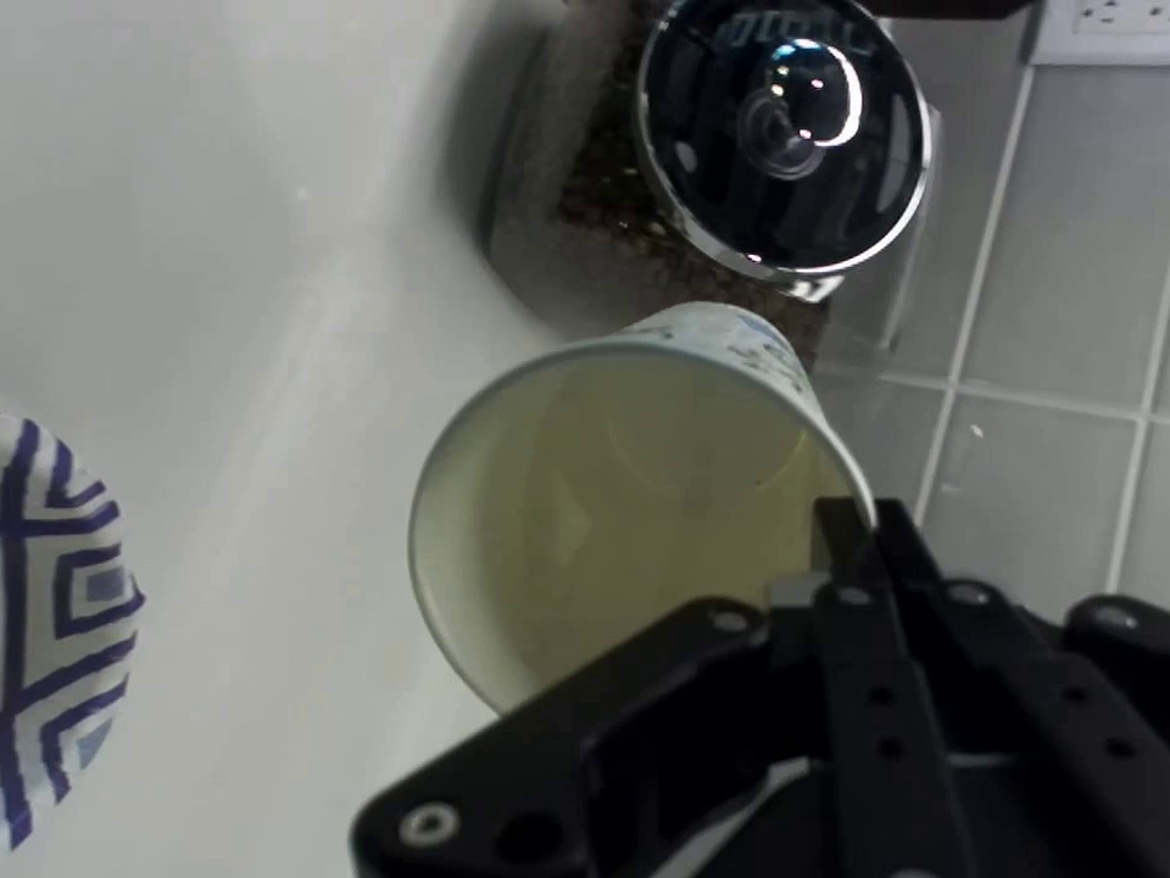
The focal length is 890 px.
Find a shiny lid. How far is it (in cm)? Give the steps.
Position in the image: (780, 105)
Edge pixels: (641, 139), (928, 139)
Apparent size = 928 - 641 = 287 px
Physical size ≈ 12.1 cm
Distance from the camera = focal length * physical size / apparent size = 890 * 12.1 / 287 = 37.5 cm
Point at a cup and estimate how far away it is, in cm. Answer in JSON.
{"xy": [629, 471], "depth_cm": 21.7}
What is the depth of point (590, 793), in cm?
9.3
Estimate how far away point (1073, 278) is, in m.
0.50
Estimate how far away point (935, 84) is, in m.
0.57
